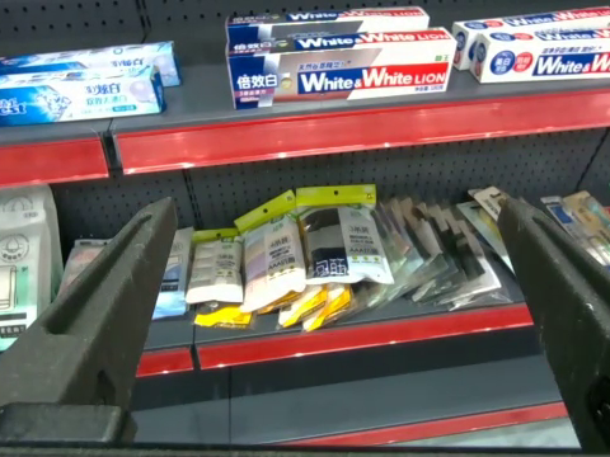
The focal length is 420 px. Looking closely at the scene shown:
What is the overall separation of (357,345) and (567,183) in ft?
2.09

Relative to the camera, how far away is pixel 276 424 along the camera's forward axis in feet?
3.12

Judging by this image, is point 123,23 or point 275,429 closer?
point 123,23

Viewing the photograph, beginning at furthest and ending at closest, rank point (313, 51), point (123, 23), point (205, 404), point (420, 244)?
point (205, 404) > point (420, 244) > point (123, 23) > point (313, 51)

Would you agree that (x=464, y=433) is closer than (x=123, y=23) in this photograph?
No

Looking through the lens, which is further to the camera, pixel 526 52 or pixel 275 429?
pixel 275 429

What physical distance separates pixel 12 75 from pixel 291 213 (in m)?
0.48

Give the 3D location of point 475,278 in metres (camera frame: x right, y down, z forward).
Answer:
(0.293, 0.087, 0.729)

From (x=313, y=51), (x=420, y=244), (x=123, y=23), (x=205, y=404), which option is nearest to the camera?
(x=313, y=51)

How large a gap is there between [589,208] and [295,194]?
2.073 feet

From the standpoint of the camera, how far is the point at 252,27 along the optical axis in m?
0.46

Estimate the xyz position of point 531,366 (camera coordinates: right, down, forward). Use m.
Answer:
(0.540, 0.330, 1.010)

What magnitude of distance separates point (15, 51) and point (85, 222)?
324 mm

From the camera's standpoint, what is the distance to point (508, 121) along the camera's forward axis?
0.45 meters

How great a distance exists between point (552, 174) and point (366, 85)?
694mm

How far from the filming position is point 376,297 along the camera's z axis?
0.70 m

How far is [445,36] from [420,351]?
2.551ft

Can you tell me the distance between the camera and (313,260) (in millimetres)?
699

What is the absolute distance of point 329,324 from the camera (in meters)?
0.70

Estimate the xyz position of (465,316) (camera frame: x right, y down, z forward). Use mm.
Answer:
(266, 148, 705)

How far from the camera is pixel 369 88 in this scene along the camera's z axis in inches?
17.04

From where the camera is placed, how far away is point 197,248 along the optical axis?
811 millimetres

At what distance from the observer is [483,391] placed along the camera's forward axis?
0.96 m
